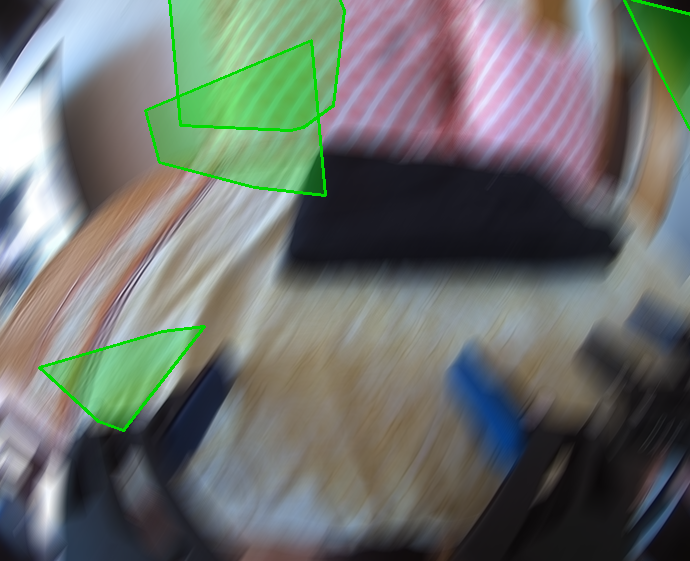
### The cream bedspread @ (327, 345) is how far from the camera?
approx. 0.127 m

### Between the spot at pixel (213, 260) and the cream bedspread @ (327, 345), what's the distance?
approx. 0.115 m

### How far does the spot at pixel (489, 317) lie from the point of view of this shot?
approx. 0.138 m

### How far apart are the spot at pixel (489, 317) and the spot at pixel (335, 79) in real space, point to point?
approx. 0.436 m

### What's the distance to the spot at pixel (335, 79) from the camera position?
approx. 0.356 m

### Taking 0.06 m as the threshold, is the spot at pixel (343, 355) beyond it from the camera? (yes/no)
yes

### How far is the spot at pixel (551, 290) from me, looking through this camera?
approx. 0.152 m

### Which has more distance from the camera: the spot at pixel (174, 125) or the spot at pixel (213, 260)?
the spot at pixel (174, 125)

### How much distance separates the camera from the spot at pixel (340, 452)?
approx. 0.087 m

